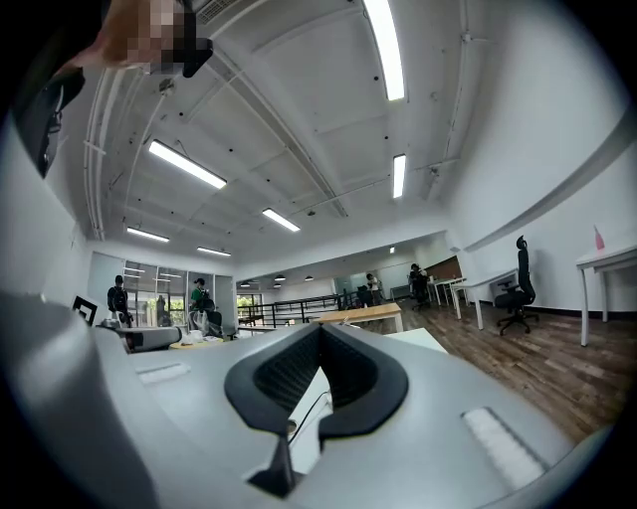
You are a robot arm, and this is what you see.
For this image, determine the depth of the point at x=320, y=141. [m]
2.15
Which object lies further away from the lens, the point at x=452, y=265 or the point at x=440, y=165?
point at x=452, y=265
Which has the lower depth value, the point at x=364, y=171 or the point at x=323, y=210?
point at x=364, y=171
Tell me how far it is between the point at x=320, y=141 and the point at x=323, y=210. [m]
2.18
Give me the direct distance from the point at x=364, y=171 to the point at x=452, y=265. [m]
3.68
